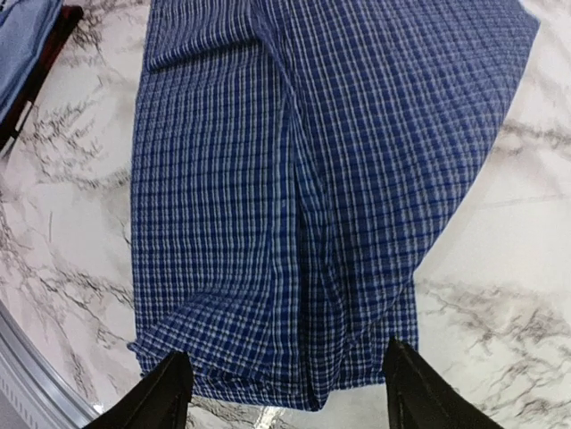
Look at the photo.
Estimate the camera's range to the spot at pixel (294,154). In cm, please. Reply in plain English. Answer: The spot at pixel (294,154) lies at roughly 15.0 centimeters from the camera.
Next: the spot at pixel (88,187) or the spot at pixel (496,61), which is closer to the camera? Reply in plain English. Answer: Measured from the camera, the closer of the spot at pixel (88,187) and the spot at pixel (496,61) is the spot at pixel (496,61).
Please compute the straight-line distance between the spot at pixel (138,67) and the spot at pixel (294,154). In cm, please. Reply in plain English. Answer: The spot at pixel (294,154) lies at a distance from the spot at pixel (138,67) of about 16.8 centimeters.
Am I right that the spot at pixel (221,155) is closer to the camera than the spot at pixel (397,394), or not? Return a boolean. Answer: False
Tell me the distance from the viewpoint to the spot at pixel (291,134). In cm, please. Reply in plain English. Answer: The spot at pixel (291,134) has a depth from the camera of 15.4 centimeters.
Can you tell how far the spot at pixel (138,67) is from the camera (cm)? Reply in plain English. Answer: The range from the camera to the spot at pixel (138,67) is 21.7 centimeters.
